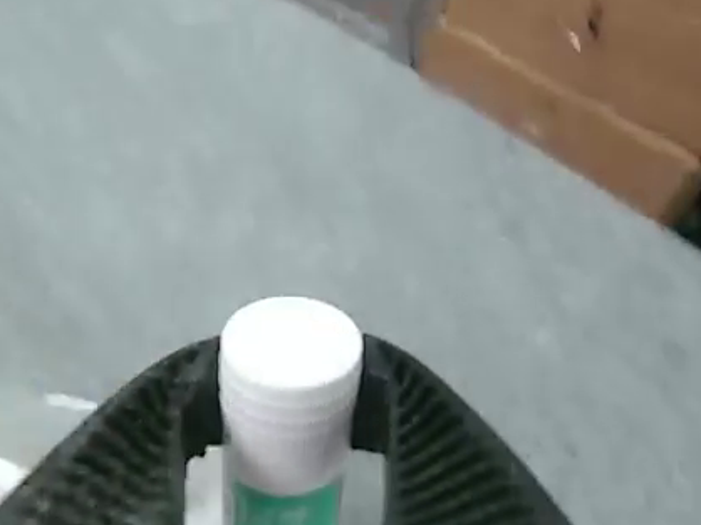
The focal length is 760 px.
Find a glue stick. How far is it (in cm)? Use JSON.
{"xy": [289, 348], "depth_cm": 11.9}
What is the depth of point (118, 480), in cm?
9.3
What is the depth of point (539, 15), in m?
1.107
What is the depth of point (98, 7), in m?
0.524
